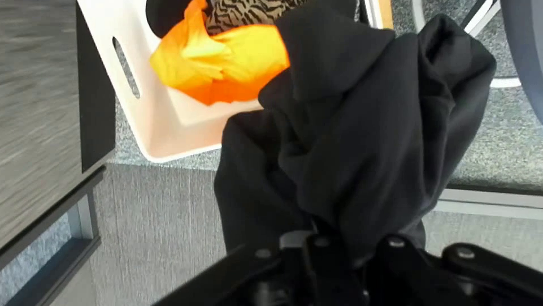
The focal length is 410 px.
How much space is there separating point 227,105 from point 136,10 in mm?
218

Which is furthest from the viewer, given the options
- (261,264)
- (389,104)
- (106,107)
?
(106,107)

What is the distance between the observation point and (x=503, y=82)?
112.4 centimetres

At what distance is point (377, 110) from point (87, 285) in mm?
1910

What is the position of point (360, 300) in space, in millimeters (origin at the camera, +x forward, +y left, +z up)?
(93, -20, -33)

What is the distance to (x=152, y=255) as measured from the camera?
1.76m

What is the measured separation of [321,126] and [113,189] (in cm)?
166.5

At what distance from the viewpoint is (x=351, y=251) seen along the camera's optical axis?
130mm

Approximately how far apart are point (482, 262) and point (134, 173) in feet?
5.34

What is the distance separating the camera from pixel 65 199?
1240mm

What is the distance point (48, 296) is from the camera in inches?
53.37

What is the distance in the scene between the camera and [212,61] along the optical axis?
2.022 ft

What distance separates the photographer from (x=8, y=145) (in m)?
0.92

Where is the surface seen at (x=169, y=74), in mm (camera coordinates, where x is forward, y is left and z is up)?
(677, 166, 128)

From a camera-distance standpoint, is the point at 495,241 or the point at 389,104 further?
the point at 495,241

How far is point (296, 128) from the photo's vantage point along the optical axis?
152mm

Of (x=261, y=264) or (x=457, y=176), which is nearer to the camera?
(x=261, y=264)

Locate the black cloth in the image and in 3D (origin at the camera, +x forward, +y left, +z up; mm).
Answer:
(359, 155), at (135, -28, -1)
